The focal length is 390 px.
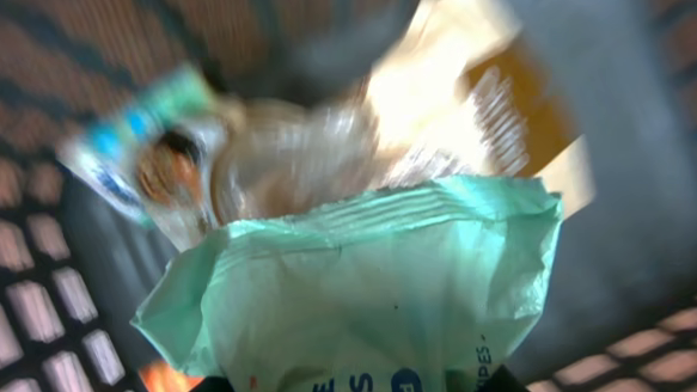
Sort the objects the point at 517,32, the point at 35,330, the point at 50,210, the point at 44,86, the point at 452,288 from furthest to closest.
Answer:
1. the point at 517,32
2. the point at 50,210
3. the point at 35,330
4. the point at 44,86
5. the point at 452,288

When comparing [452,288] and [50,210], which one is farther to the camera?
[50,210]

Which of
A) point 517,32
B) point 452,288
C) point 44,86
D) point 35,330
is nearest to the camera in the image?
point 452,288

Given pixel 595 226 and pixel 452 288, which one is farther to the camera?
pixel 595 226

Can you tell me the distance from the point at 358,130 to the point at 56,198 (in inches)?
6.36

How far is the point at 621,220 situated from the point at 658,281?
4.6 centimetres

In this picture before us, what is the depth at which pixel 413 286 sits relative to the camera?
70 mm

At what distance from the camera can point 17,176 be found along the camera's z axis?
0.187m

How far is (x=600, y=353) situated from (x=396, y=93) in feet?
0.652

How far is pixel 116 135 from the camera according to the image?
18.5 cm

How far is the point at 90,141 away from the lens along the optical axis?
186 millimetres

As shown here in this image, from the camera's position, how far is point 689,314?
220 millimetres

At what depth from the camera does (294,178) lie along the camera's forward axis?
19.7cm

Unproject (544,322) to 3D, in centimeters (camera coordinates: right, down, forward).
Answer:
(12.3, 7.9, 23.7)

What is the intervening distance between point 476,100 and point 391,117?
0.152 feet

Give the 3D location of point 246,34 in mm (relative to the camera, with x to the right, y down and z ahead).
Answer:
(-47, -76, 183)

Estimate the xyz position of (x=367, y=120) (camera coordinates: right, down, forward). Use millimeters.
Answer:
(10, -38, 196)

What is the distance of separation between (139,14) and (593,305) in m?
0.286

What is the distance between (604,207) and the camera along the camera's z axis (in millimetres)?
240

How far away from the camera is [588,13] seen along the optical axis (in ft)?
0.765

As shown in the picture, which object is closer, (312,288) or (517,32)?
(312,288)

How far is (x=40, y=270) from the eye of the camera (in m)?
0.191

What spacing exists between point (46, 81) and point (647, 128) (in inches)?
12.55
